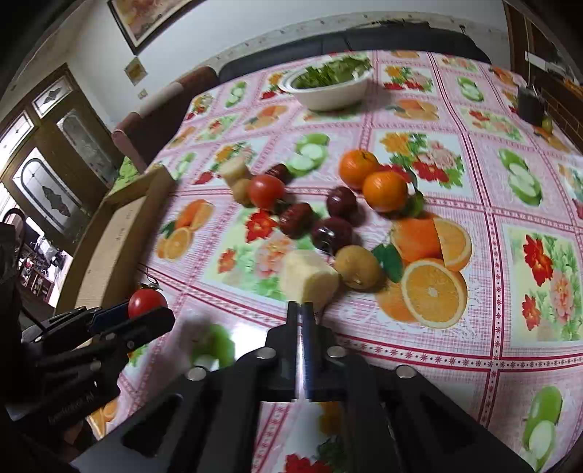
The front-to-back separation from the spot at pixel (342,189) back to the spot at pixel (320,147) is seventy-six millimetres.
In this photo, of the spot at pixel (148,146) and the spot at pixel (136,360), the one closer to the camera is the spot at pixel (136,360).
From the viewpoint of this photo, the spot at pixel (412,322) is one hundred sixteen millimetres away.
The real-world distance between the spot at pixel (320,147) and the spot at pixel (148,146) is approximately one thousand three hundred sixty-two millimetres.
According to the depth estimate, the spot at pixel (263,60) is one thousand fifty-five millimetres from the camera.
